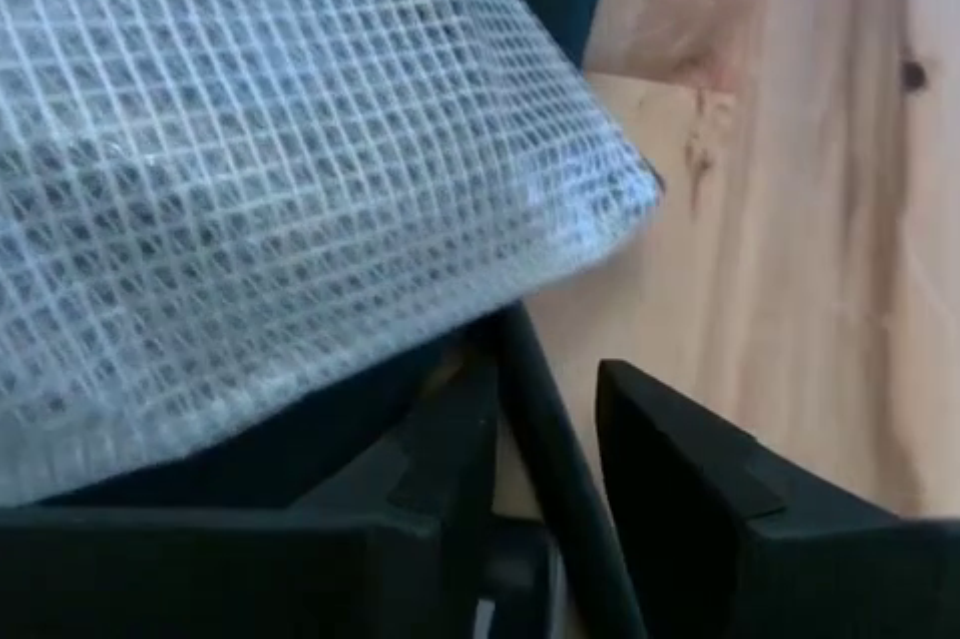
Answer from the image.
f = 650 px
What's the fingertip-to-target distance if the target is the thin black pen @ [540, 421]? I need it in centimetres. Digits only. 0.6
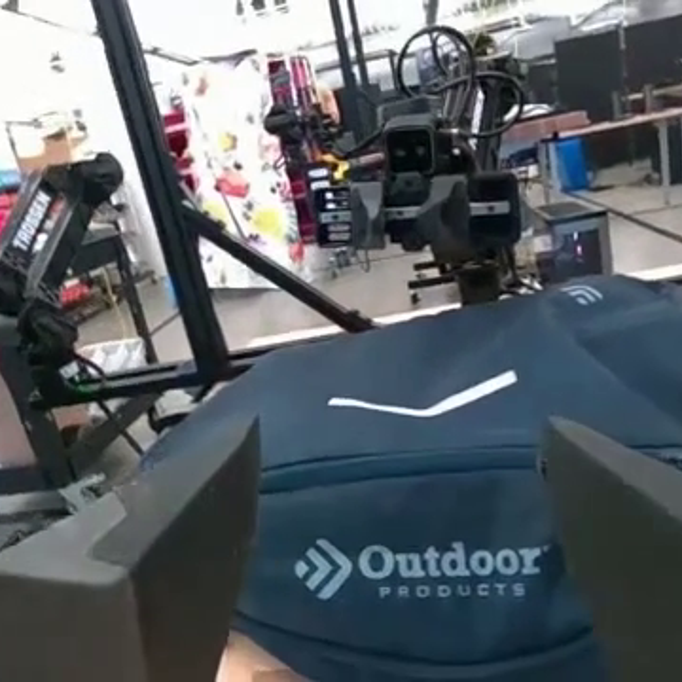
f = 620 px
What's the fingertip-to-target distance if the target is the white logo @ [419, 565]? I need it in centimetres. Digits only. 19.7
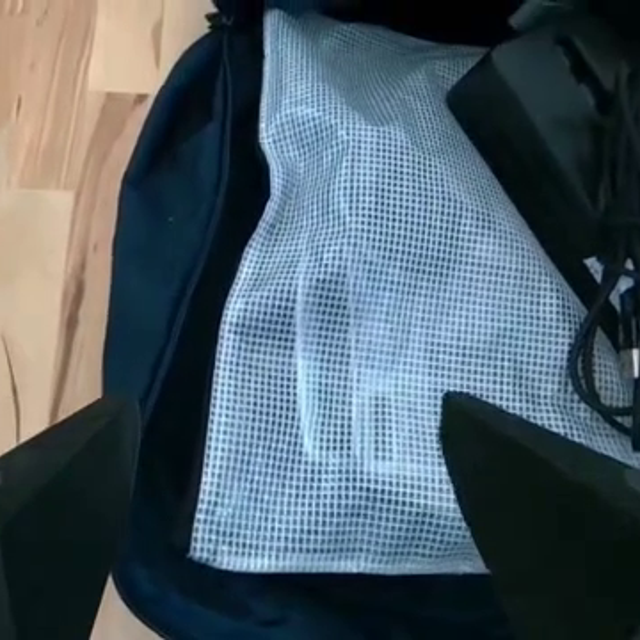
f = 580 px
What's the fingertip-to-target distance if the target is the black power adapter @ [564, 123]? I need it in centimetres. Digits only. 23.8
